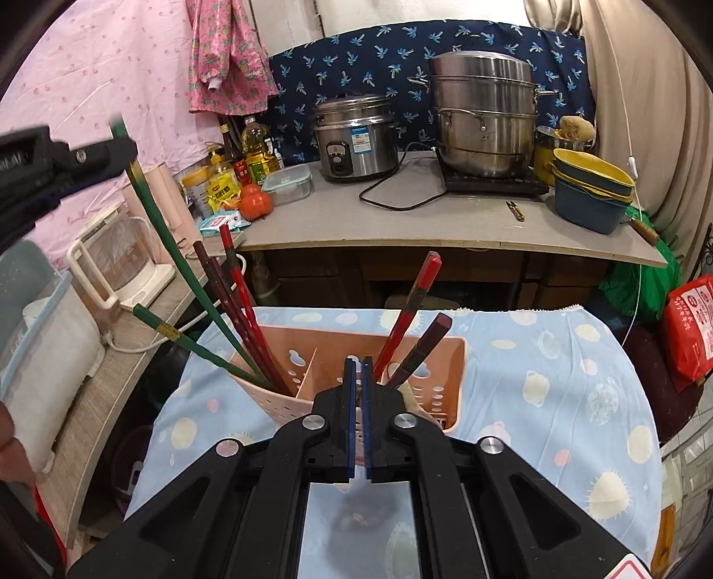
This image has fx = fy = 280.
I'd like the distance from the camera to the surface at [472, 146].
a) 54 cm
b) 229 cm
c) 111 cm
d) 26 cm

a

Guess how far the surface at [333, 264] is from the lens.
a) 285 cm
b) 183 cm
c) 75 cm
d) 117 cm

c

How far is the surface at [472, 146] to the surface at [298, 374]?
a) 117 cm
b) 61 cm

b

